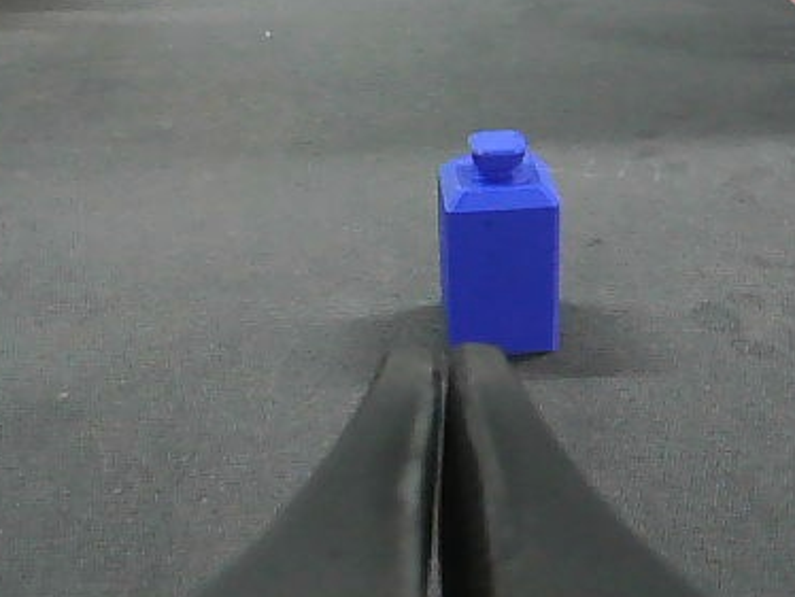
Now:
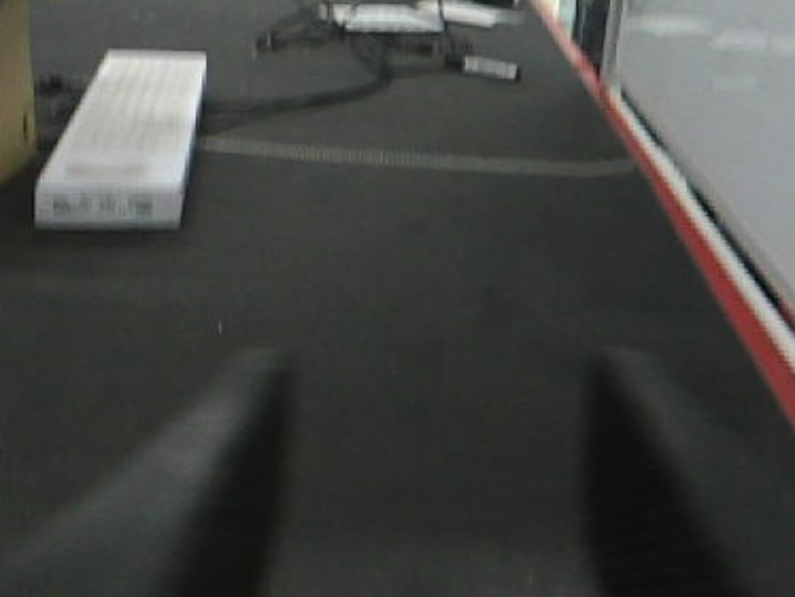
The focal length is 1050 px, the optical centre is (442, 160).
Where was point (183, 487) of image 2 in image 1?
on the gripper
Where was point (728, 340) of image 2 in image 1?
[781, 9]
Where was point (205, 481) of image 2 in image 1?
on the gripper
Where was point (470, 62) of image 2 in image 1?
out of view
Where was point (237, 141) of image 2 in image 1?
out of view
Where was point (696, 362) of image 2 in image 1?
[749, 24]
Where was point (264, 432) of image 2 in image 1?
on the gripper
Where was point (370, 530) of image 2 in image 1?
[430, 144]
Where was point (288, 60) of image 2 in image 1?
out of view
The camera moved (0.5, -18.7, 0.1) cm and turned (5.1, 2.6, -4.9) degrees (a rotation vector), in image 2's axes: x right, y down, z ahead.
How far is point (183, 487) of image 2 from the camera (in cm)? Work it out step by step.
Same point in image 1: it moves with the camera, so can't triangulate
Depth ≈ 9.0 cm
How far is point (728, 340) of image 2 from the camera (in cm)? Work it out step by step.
Same point in image 1: (781, 9)
Lens distortion: small
With the camera's turn undone = (781, 9) rotated by (-5.1, -2.6, 4.9) degrees = (734, 132)
Disparity in y = 132 - 340 = -208 px
Pixels from centre = 132 - 160 = -28 px
Depth = (focal length · move down - pixels from centre · move ahead) / disparity = (1050 · (-18.7) - (-28) · 0.1) / (-208) = (-19635 - (-2.8)) / (-208) = -19632.2 / (-208) = 94.4 cm
